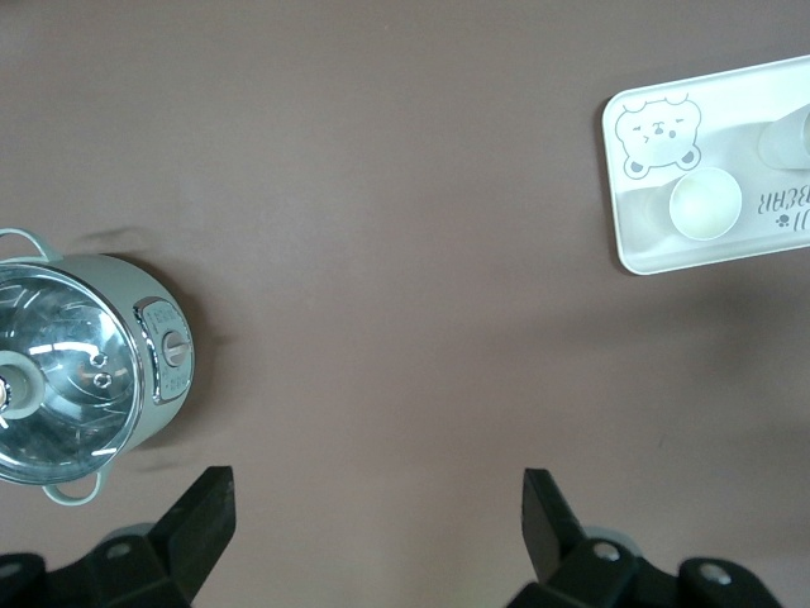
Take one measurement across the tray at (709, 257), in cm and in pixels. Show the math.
Physical size ~ 22.4 cm
Opposite edges: (699, 77), (732, 260)
Apparent size = sqrt((732 - 699)**2 + (260 - 77)**2) = 186 px
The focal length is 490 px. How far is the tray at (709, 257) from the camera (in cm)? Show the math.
Depth = focal length * physical size / apparent size = 490 * 22.4 / 186 = 59.0 cm
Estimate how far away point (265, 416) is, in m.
0.65
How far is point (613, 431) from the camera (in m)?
0.65
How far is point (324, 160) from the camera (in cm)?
60.6
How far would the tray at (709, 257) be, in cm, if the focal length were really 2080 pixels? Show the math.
Depth = focal length * physical size / apparent size = 2080 * 22.4 / 186 = 250.5 cm
